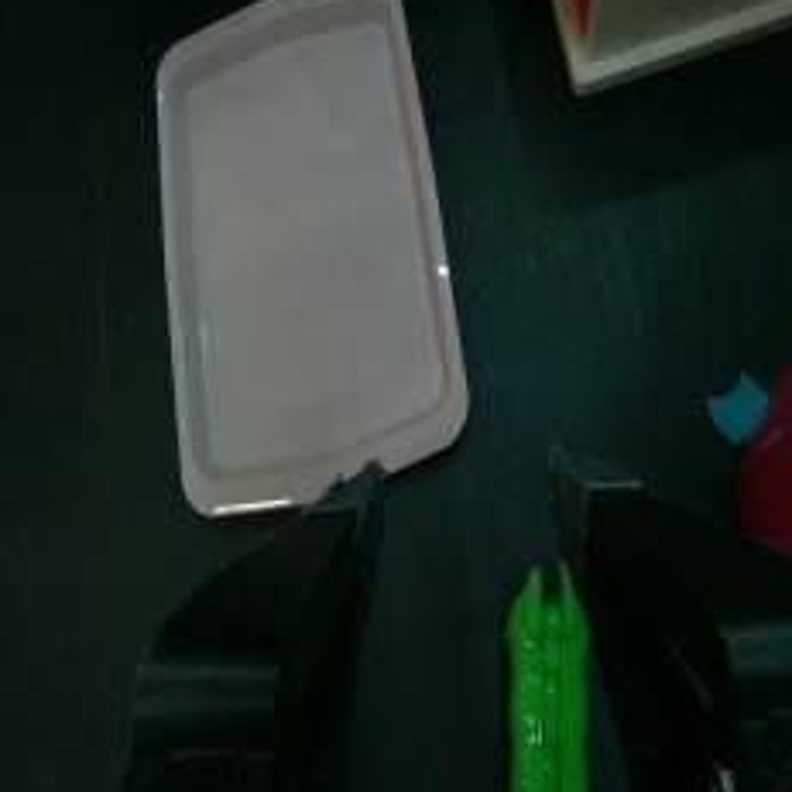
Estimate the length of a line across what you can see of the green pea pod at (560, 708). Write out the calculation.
Real size ≈ 3.1 cm
Opposite edges: (512, 708), (588, 708)
Size in pixels = 588 - 512 = 76 px
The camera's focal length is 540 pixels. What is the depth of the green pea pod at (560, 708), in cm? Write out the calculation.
Distance = focal length * real size / size in pixels = 540 * 3.1 / 76 = 22.0 cm
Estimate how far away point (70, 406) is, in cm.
31.1
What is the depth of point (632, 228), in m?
0.291
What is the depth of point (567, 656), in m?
0.229
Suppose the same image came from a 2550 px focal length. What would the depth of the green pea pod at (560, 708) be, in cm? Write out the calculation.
Distance = focal length * real size / size in pixels = 2550 * 3.1 / 76 = 104.0 cm
